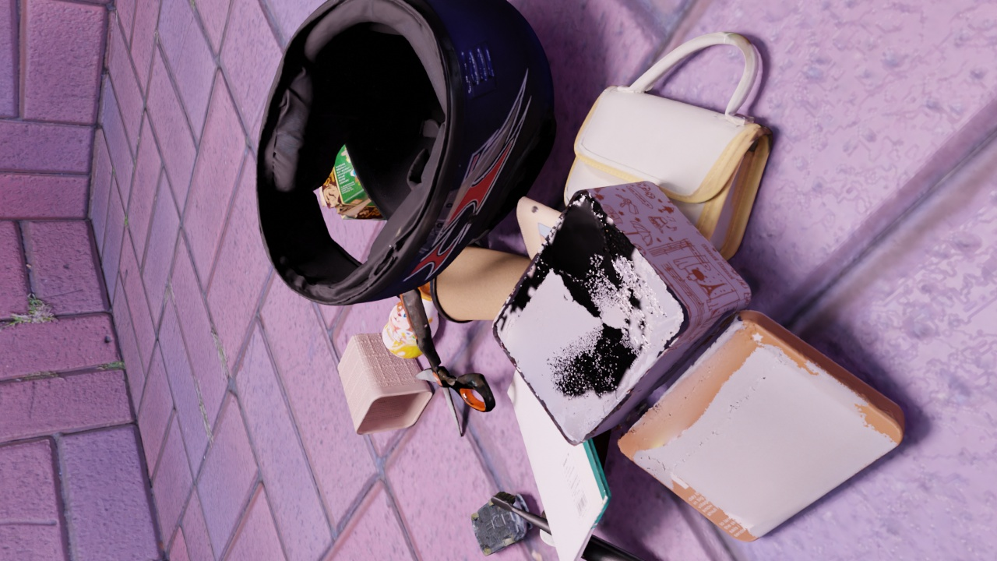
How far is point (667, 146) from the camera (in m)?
0.56
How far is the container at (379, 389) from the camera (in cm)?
97.2
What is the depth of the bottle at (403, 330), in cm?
91.1
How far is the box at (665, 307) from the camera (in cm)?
53.4
